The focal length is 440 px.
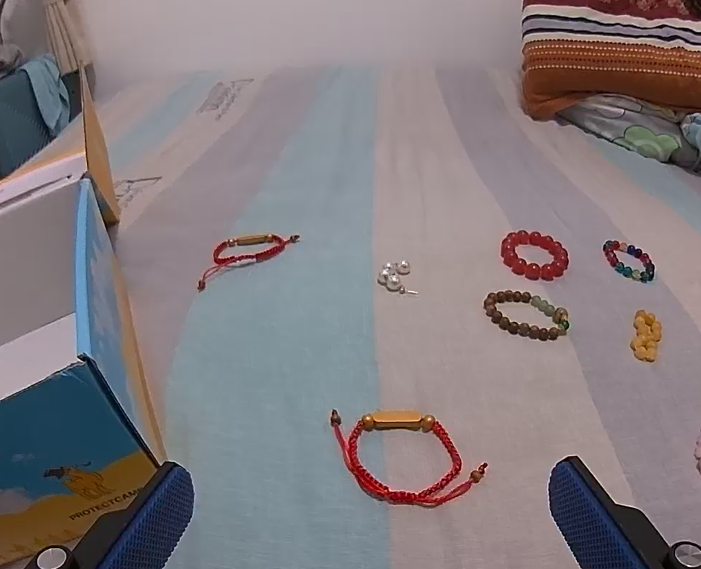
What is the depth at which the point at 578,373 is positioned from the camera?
11.00 inches

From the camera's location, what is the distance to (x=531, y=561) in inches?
7.02

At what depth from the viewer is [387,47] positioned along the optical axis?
1149 mm

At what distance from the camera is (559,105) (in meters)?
0.82

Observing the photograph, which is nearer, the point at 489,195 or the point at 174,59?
the point at 489,195

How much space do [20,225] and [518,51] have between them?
1301 mm

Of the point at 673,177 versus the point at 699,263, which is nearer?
the point at 699,263

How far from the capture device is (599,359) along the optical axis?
28.9 cm

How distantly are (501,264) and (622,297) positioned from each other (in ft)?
0.39

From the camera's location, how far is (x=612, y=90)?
74.1 cm

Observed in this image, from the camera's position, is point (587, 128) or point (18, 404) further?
point (587, 128)

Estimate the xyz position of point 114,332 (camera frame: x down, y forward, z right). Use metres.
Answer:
(0.024, 0.233, -0.139)

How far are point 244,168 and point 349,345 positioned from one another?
16.40 inches

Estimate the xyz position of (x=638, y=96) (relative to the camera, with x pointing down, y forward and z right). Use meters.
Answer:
(-0.414, 0.713, 0.580)

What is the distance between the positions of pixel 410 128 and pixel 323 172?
258mm

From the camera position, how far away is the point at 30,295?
323 mm

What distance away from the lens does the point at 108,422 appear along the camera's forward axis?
0.553ft

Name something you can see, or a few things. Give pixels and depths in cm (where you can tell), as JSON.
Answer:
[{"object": "blanket", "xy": [661, 54], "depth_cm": 63.0}, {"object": "brown bead bracelet", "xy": [524, 314]}, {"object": "multicolour bead bracelet", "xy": [628, 261]}, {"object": "red bead bracelet", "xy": [533, 254]}, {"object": "red cord bracelet", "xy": [402, 460]}]
